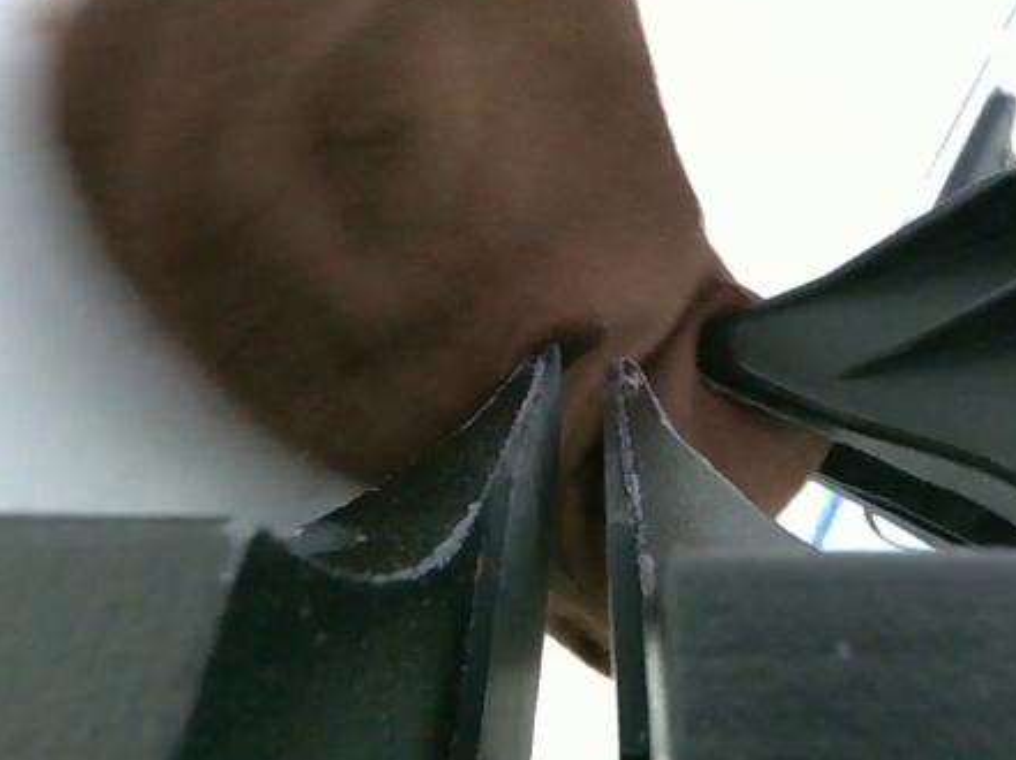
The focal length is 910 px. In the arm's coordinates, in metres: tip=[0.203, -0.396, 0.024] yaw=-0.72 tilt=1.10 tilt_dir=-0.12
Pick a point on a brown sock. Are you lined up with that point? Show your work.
Brown sock: pixel (362, 125)
Going straight down, the gripper lands at: (568, 371)
Error right in the image ≈ -0.039 m
Error up in the image ≈ 0.047 m
Image right, in the arm's axes = (cos(yaw), sin(yaw)) = (cos(-0.72), sin(-0.72)) = (0.752, -0.659)
Image up, in the arm's axes = (-sin(yaw), cos(yaw)) = (0.659, 0.752)
Move = error right × image right + error up × image up = -0.039 × (0.752, -0.659) + 0.047 × (0.659, 0.752) = (0.002, 0.061) m
Goal = tip + move = (0.203, -0.396) + (0.002, 0.061) = (0.205, -0.335) m
Length of the move = √(0.002² + 0.061²) = 0.061 m
Lined up (within 0.02 m)? 0.061 ≥ 0.02, so no
